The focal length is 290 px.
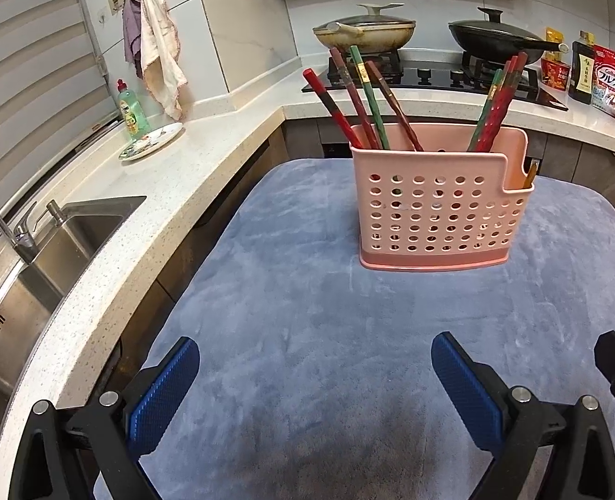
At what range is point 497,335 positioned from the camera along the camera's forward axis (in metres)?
0.228

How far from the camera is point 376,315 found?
0.275 m

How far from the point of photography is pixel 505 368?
0.203 metres

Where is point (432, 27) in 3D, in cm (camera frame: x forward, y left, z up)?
(77.6, -47.7, 86.4)

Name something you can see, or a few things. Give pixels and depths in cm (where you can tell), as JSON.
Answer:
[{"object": "grey-blue mat", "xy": [312, 322], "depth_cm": 28.3}, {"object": "pan", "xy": [363, 32], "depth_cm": 59.3}, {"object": "steel sink", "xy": [32, 285]}, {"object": "wok", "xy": [493, 39], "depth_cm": 48.1}, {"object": "pink perforated utensil basket", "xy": [439, 203], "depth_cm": 23.7}]

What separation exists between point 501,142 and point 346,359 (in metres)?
0.271

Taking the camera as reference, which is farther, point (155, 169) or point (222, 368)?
point (155, 169)

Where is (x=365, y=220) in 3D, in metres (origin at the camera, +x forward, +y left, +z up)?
(0.276, -0.057, 0.029)

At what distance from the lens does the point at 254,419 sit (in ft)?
0.723

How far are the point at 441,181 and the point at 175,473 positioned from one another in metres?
0.360

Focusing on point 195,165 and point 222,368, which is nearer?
point 222,368

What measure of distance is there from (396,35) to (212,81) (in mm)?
525

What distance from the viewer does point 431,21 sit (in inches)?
29.85

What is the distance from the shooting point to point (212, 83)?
64.2cm

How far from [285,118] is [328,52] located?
602mm

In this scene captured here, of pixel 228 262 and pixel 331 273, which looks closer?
pixel 331 273

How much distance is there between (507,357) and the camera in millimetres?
210

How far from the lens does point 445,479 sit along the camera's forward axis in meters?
0.153
